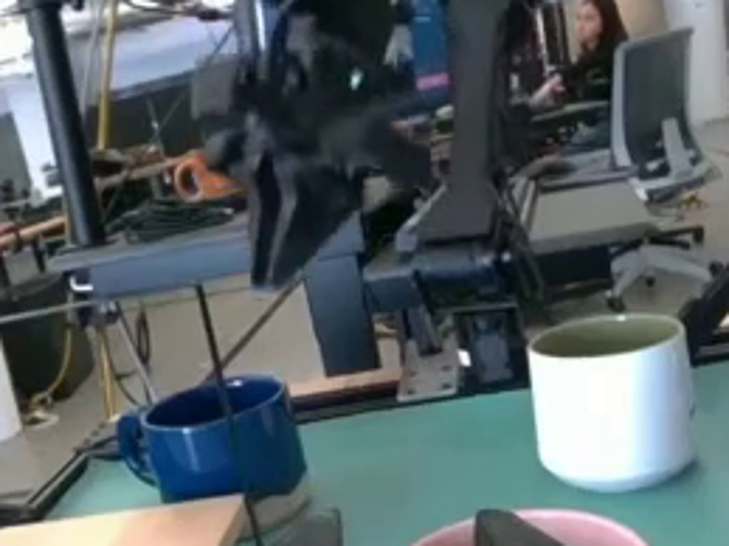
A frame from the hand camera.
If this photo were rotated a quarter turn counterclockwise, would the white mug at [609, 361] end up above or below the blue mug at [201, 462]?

above

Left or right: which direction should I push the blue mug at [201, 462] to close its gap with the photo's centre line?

right

